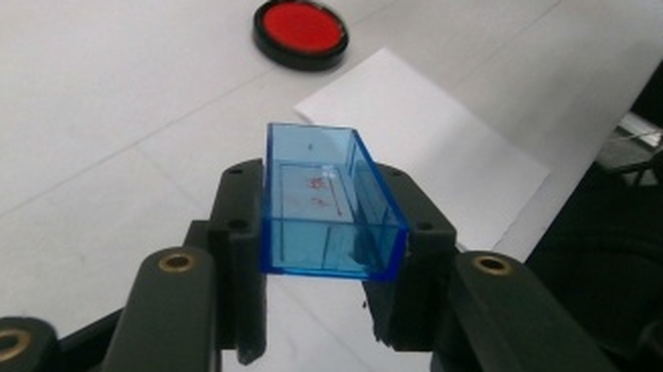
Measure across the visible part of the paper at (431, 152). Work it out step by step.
True size: about 14.6 cm
Edge pixels: (336, 81), (515, 216)
Size in pixels = sqrt((515 - 336)^2 + (216 - 81)^2) = 224 px
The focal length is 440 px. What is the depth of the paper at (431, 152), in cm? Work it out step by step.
Depth = focal length * true size / size in pixels = 440 * 14.6 / 224 = 28.7 cm
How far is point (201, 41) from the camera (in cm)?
29.9
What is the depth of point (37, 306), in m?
0.19
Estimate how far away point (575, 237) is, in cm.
28.0
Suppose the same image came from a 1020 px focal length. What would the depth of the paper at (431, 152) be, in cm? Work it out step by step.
Depth = focal length * true size / size in pixels = 1020 * 14.6 / 224 = 66.5 cm
